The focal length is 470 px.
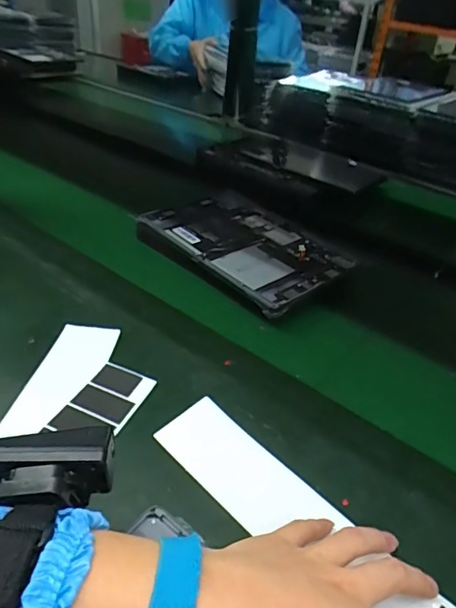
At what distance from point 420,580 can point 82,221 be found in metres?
0.55

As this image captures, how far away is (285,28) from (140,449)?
1.66 meters

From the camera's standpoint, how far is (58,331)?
0.46 meters

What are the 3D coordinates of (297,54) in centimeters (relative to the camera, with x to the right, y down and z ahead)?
(25.5, -91.7, 172.6)

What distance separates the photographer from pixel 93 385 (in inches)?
16.20

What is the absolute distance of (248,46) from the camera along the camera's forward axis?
105.8 centimetres

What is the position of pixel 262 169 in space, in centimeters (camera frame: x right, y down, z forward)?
(6.3, -24.2, 84.5)

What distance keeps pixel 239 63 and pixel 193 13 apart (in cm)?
72.7

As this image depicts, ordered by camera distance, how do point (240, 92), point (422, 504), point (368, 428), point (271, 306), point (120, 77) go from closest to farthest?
point (422, 504) < point (368, 428) < point (271, 306) < point (240, 92) < point (120, 77)

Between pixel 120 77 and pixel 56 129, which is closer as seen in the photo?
pixel 56 129

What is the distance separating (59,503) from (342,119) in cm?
95.6

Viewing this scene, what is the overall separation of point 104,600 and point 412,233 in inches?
29.87

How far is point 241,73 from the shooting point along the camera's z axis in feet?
3.60

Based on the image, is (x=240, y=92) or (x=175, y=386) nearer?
(x=175, y=386)

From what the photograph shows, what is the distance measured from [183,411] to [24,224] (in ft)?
1.26

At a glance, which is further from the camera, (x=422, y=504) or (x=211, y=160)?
(x=211, y=160)

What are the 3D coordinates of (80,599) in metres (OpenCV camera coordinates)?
(-0.060, 0.120, 0.191)

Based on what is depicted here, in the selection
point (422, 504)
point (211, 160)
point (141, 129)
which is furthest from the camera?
point (141, 129)

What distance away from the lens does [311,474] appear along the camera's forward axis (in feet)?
1.16

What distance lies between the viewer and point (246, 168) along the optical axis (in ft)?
2.80

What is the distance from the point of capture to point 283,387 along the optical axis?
0.42 metres

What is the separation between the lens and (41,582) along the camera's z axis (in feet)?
0.63

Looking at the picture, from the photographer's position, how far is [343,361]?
1.586ft
